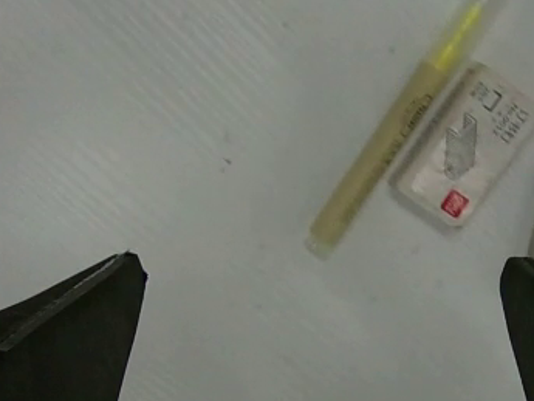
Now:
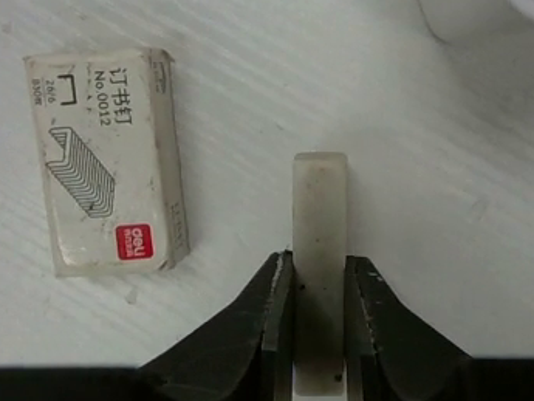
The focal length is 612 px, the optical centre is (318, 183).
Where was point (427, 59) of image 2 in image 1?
out of view
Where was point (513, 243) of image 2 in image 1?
out of view
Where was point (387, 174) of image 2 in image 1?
out of view
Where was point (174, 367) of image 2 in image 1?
on the gripper
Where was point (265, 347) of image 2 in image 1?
on the gripper
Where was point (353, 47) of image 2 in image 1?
out of view
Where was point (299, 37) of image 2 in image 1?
out of view
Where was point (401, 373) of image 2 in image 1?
on the gripper
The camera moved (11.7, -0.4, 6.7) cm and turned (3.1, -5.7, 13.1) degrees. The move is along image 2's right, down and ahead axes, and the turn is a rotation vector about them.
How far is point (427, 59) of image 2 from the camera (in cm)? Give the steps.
Same point in image 1: out of view, so can't triangulate
Depth ≈ 15.2 cm
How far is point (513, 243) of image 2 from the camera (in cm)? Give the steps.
Same point in image 1: out of view, so can't triangulate
Depth ≈ 15.8 cm
